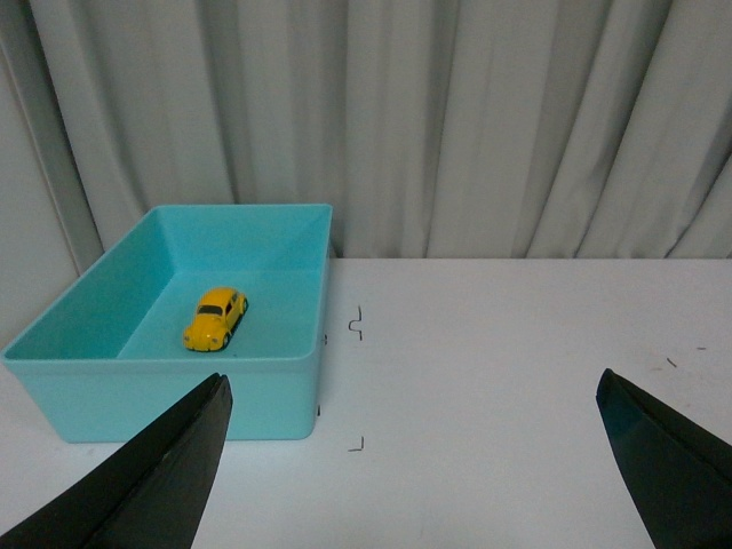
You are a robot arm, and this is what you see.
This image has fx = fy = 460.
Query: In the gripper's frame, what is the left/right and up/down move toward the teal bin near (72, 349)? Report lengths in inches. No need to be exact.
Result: 11 in to the left; 8 in down
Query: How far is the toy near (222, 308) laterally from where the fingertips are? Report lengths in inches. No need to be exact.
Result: 6 in to the left
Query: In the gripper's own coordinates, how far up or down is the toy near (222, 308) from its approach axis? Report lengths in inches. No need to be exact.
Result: 8 in down
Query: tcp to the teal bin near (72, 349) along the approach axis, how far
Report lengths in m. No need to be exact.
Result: Roughly 0.26 m
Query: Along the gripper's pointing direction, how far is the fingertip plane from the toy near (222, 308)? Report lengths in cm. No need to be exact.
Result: Roughly 33 cm
